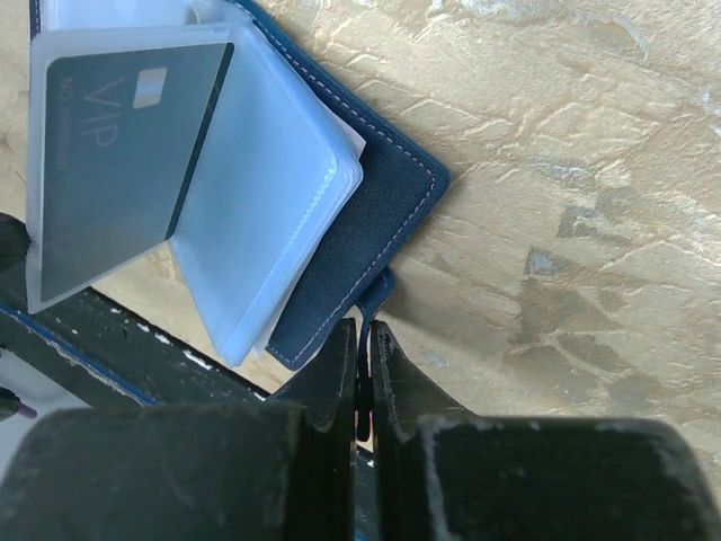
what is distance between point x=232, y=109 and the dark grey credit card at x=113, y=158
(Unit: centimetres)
3.6 cm.
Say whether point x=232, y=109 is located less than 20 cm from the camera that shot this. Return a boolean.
True
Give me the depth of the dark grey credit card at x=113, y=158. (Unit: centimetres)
11.9 cm.
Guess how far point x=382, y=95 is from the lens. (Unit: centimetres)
12.3 cm.
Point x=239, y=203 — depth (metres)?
0.140 m.
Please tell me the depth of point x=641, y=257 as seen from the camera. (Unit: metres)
0.114 m.
